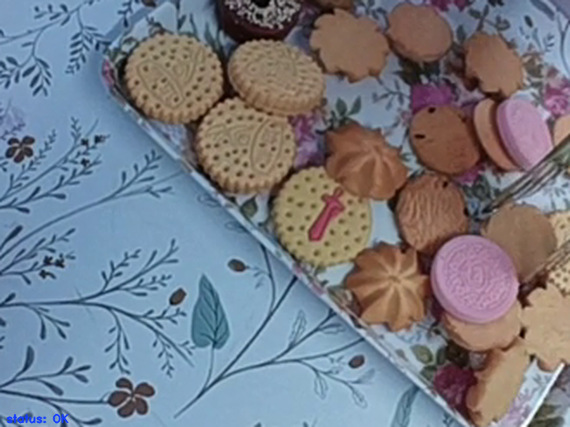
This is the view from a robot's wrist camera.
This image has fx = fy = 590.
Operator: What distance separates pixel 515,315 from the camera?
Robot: about 26.5 cm
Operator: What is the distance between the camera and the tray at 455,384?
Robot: about 27.1 cm
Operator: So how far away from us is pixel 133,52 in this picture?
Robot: about 27.1 cm
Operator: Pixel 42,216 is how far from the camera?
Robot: about 25.3 cm
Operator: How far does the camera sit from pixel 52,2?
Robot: about 28.6 cm
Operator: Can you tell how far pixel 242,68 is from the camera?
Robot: about 27.3 cm
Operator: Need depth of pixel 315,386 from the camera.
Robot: about 26.1 cm
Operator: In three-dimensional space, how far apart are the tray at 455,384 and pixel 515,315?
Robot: about 4.4 cm
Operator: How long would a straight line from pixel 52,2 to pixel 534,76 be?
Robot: about 28.9 cm
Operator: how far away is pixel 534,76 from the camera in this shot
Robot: about 34.1 cm
